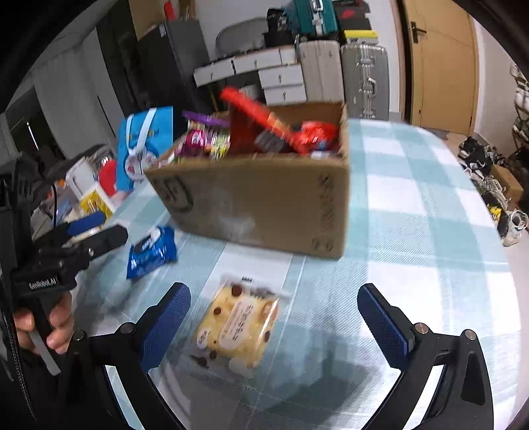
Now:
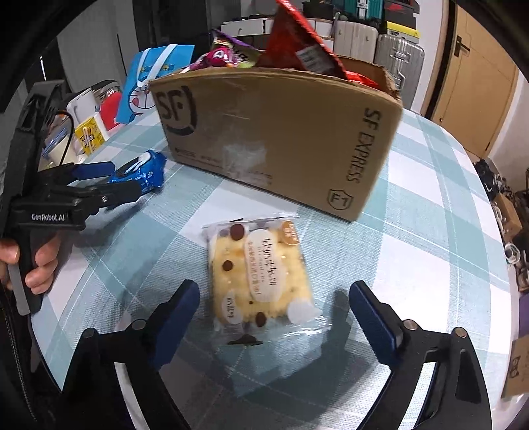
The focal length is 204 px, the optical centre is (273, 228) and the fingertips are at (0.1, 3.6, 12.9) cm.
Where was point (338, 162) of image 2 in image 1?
[311, 219]
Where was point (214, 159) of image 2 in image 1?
[215, 229]
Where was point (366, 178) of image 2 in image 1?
[337, 225]
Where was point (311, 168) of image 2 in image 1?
[293, 227]
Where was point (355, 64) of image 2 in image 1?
[314, 111]
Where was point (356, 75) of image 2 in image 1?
[315, 126]
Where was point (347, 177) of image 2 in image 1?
[322, 228]
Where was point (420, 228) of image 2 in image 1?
[405, 244]
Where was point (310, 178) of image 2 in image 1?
[294, 234]
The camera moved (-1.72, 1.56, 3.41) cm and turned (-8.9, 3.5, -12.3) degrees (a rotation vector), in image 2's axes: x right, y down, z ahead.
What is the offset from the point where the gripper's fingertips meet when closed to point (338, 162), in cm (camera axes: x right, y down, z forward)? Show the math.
Match in image 1: (311, 219)
Lens distortion: too large to triangulate
Estimated depth: about 11.6 cm
Right of the camera: about 4.0 cm
Down from the camera: about -4.0 cm
Offset = (right, down, depth) - fingertips = (4.0, -4.0, 11.6) - (0.1, 3.6, 12.9) = (3.9, -7.6, -1.3) cm
Between the fingers? no
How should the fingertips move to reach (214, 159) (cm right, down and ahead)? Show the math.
Match in image 1: (215, 229)
Lens distortion: too large to triangulate
Estimated depth: about 17.0 cm
Right of the camera: about -5.4 cm
Down from the camera: about -6.2 cm
Offset = (right, down, depth) - fingertips = (-5.4, -6.2, 17.0) - (0.1, 3.6, 12.9) = (-5.5, -9.8, 4.1) cm
Between the fingers? no
